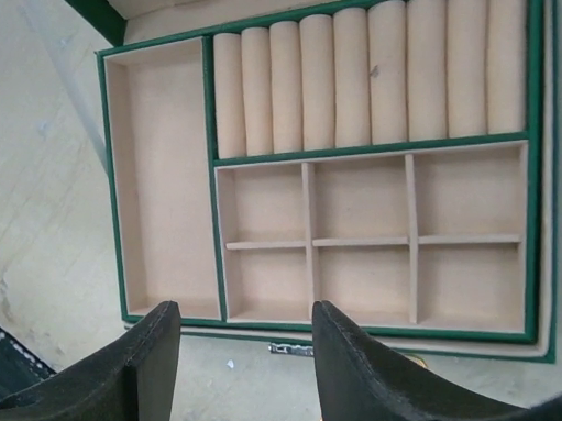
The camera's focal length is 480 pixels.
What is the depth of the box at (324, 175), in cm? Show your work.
Physical size ≈ 22.5 cm
Edge pixels: (110, 175), (554, 175)
Size in the image = 554 - 110 = 444 px
Depth = focal length · physical size / size in the image = 480 · 22.5 / 444 = 24.3 cm
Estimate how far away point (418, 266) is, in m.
0.226
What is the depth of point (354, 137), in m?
0.232
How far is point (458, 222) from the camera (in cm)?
22.6
